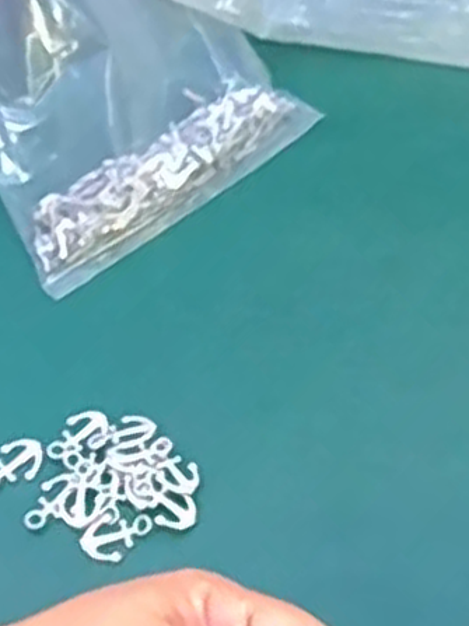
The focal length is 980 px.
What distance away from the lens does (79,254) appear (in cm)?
40.2

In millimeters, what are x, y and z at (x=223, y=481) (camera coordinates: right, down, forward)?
(-4, 60, 351)

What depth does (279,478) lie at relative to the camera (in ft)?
1.152

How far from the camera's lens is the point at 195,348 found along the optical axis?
381 mm

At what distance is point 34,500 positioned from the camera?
0.347m

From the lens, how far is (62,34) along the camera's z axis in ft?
1.307

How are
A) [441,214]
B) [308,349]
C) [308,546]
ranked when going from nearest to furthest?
1. [308,546]
2. [308,349]
3. [441,214]

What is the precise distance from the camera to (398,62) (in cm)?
46.3

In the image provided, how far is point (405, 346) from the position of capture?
383mm

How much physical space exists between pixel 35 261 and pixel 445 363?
17.0cm

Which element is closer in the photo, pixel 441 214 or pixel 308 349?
pixel 308 349

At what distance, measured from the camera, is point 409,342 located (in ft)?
1.261

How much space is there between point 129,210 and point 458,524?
18.1cm

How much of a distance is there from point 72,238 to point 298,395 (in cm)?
11.5

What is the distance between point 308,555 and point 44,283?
15.4 centimetres

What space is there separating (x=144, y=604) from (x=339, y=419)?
0.130m

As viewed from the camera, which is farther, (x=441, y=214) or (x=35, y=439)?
(x=441, y=214)

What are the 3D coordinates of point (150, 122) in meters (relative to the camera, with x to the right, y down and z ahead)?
(-0.036, -0.082, 0.423)

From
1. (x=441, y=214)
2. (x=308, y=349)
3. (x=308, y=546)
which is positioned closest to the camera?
(x=308, y=546)

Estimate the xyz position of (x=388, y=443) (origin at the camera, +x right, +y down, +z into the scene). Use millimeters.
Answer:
(57, 48, 359)

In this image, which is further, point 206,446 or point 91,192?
point 91,192

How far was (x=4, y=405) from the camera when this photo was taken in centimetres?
37.2

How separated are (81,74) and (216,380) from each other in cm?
13.5
